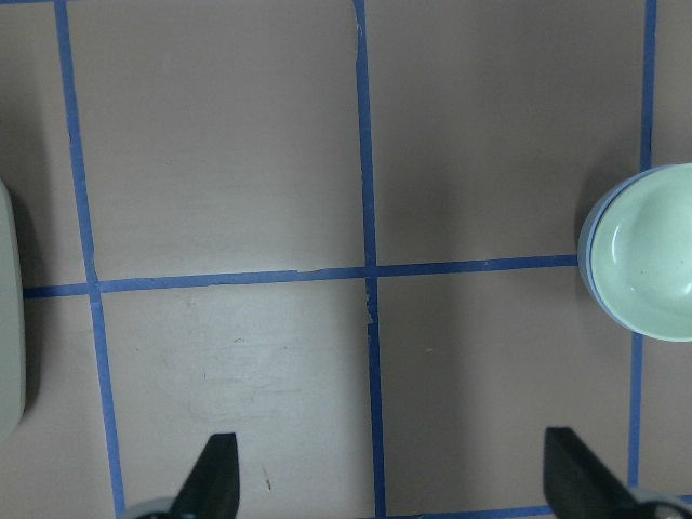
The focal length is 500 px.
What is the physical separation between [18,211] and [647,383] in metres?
0.580

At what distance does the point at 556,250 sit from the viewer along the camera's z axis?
17.48 inches

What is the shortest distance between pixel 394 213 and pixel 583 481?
13.00 inches

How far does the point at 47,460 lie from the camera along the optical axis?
1.506ft

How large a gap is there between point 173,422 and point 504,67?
0.426 meters

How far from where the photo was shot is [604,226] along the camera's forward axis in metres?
0.405

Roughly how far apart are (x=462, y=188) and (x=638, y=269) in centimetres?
16.6

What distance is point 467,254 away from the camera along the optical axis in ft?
1.451

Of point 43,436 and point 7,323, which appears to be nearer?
point 7,323

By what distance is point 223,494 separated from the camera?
0.130 meters

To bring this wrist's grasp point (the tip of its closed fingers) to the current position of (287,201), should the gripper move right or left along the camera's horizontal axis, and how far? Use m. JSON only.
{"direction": "left", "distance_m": 0.066}

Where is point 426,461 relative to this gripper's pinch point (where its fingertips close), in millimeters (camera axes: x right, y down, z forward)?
(60, 129, 308)

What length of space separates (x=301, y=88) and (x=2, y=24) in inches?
9.74

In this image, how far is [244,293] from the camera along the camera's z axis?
44.2 cm

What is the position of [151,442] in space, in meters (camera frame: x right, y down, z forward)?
(-0.181, 0.166, 0.459)

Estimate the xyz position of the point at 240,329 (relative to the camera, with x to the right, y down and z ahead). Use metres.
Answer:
(-0.096, 0.060, 0.447)

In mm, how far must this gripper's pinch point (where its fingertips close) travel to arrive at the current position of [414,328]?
294

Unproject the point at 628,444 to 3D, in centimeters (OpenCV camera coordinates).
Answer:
(26.4, 17.3, 47.1)

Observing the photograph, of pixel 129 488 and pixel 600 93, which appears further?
pixel 129 488

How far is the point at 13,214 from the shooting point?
42.6 centimetres

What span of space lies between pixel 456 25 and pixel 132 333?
1.259 feet

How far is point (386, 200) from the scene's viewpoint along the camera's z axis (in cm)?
43.4

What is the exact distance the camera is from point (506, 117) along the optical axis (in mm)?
426

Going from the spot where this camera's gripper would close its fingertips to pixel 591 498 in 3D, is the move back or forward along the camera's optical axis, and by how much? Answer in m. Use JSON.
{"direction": "back", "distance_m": 0.045}
